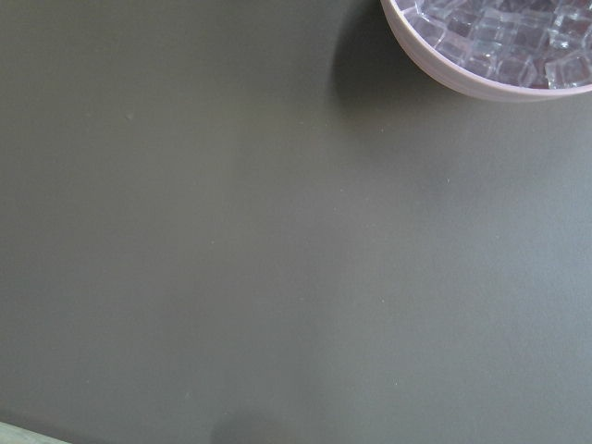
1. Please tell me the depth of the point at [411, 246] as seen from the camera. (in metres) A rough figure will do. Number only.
0.34
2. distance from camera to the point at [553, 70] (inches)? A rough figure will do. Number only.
11
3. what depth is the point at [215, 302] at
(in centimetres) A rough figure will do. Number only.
35
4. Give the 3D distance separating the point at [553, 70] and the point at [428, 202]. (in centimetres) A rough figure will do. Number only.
12
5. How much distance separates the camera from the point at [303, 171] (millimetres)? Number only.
347
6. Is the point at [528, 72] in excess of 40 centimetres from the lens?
no
